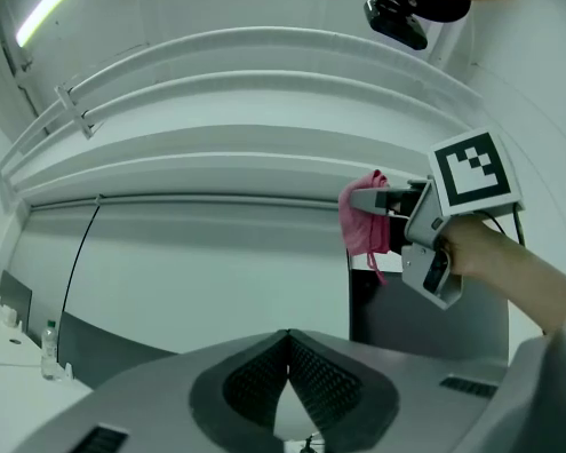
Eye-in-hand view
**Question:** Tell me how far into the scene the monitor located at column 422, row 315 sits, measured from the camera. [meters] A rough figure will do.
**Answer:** 0.21 m

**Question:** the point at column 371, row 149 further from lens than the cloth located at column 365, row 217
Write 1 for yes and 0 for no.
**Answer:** 1

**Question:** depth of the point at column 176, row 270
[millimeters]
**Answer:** 769 mm

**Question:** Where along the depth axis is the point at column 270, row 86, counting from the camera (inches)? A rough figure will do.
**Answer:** 26 in

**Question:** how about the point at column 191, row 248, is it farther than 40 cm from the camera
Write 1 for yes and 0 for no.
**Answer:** 1

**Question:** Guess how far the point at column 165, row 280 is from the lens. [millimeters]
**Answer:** 741 mm

